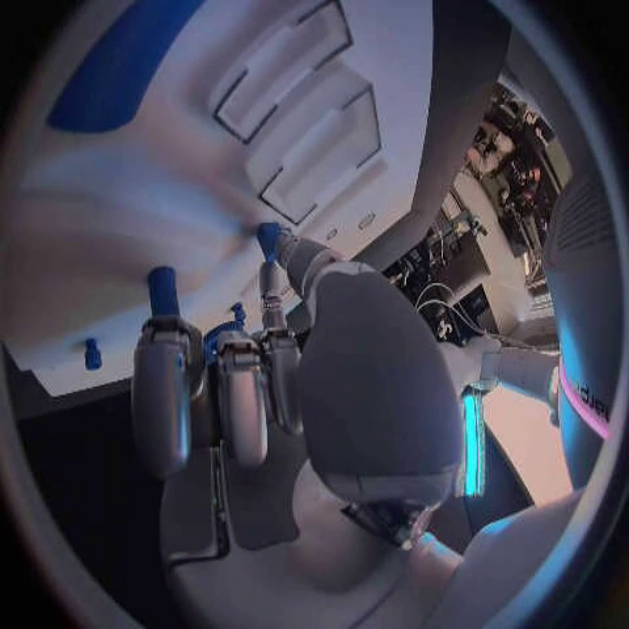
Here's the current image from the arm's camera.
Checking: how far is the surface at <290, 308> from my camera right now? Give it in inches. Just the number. 13.6
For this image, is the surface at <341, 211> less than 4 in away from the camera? no
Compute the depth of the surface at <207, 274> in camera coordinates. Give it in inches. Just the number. 4.7
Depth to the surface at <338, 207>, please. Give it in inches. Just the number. 5.6
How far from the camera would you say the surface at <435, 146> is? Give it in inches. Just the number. 5.0
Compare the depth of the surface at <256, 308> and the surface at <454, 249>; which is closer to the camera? surface at <256, 308>
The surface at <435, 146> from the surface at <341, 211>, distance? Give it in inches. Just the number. 5.1
